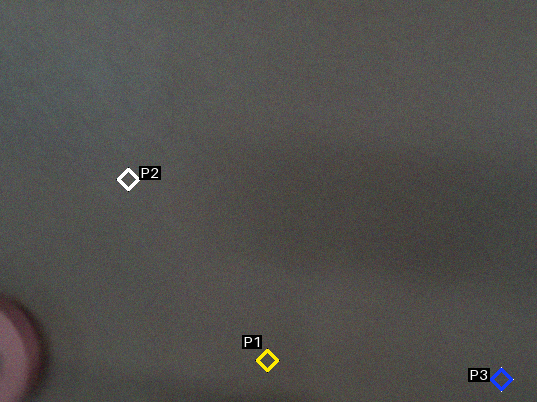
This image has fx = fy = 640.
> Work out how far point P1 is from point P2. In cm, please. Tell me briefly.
My estimate is 5.7 cm.
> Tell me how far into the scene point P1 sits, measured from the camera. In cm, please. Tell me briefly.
I'd estimate 16.2 cm.
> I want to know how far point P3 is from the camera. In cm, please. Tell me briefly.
Point P3 sits about 15.8 cm away.
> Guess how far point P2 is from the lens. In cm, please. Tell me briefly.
The camera is 16.1 cm from point P2.
